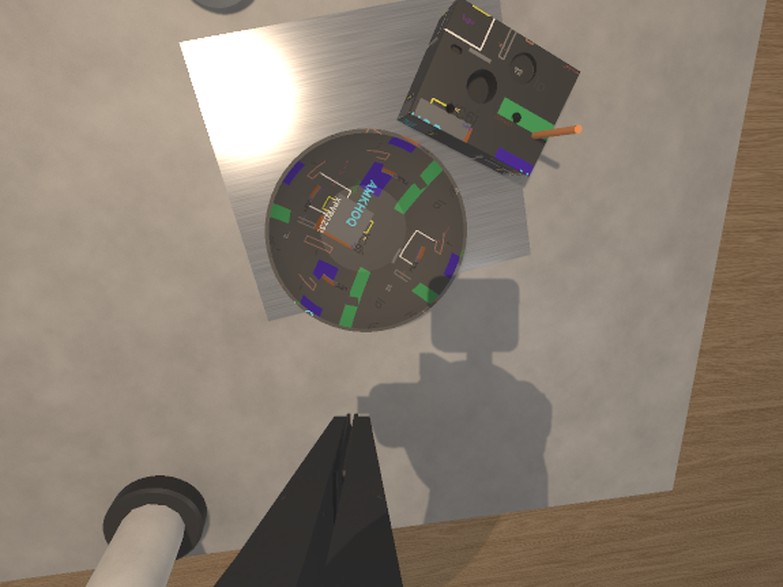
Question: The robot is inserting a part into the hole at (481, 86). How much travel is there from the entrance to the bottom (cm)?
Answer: 2 centimetres.

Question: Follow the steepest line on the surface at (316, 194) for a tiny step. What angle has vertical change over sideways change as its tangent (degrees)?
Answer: 45°.

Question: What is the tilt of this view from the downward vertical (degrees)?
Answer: 18°.

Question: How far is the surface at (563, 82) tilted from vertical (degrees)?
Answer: 90°.

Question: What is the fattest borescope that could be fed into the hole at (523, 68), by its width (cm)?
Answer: 2 centimetres.

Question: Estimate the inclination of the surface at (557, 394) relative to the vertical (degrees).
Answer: 90°.

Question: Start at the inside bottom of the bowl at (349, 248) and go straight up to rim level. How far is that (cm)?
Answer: 5 centimetres.

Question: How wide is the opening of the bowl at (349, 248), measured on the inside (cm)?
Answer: 16 centimetres.

